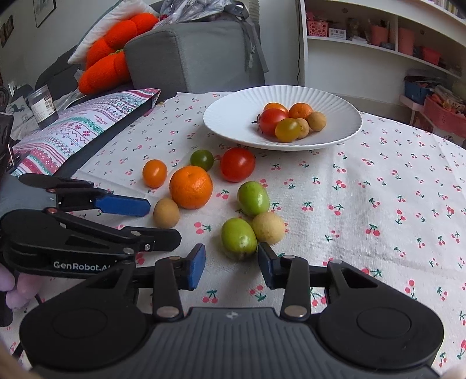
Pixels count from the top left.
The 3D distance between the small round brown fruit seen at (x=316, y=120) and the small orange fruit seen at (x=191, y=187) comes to 173 millimeters.
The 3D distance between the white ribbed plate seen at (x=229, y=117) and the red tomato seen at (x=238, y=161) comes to 107 millimeters.
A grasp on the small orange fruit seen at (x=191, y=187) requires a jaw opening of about 41 millimeters.
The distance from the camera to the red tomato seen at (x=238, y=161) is 215 millimeters.
